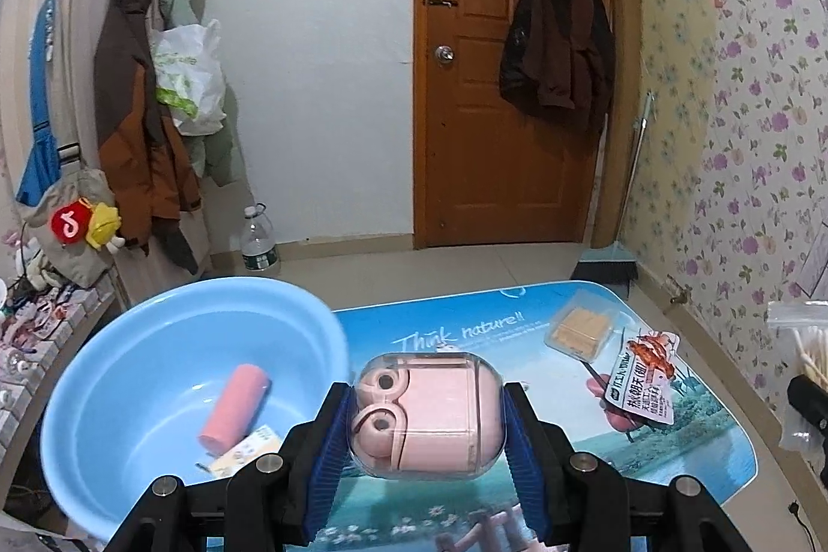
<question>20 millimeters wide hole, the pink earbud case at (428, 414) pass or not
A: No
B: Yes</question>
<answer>A: No</answer>
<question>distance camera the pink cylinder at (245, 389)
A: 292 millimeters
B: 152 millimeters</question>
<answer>A: 292 millimeters</answer>
